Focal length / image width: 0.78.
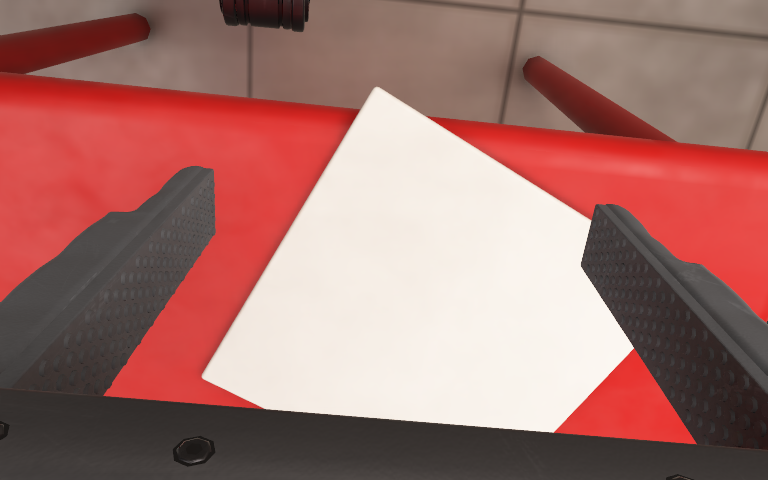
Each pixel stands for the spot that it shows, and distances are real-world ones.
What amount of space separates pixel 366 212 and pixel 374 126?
4.0cm

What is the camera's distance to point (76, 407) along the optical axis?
0.075 metres

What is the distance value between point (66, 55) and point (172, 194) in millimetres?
430

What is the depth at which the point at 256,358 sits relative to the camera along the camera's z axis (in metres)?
0.313

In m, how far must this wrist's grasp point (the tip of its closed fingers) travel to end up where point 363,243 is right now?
0.078

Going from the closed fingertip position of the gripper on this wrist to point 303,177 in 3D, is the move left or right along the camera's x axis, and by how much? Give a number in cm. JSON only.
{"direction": "left", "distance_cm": 4.3}

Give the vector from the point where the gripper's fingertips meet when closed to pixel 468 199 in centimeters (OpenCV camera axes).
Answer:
(3.2, -1.1, 6.6)

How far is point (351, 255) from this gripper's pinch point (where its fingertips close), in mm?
83

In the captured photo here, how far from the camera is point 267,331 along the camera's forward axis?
0.306 m

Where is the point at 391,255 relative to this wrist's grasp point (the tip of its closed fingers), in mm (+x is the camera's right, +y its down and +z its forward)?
(-3, 15, 78)

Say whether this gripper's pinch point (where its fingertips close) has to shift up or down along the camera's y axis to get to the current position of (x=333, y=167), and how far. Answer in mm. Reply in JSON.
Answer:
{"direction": "up", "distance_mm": 25}

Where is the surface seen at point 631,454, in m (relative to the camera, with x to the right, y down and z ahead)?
(0.031, 0.027, 0.077)

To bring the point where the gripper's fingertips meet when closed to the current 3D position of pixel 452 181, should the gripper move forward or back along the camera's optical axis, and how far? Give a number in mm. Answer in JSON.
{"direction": "forward", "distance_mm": 62}

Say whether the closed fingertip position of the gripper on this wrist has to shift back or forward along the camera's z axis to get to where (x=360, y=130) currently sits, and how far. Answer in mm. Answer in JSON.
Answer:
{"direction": "forward", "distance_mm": 54}

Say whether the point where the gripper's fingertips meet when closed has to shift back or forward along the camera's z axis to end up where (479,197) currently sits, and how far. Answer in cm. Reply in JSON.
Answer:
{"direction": "forward", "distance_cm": 6.5}

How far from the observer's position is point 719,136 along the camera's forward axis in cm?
72.1

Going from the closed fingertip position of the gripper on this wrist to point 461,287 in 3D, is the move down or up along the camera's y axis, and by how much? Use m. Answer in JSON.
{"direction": "down", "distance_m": 0.031}

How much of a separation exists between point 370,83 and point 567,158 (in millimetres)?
470

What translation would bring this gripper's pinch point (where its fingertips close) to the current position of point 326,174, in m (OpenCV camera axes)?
(-0.032, -0.022, 0.062)

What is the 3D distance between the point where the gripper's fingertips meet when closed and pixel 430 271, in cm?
8.6
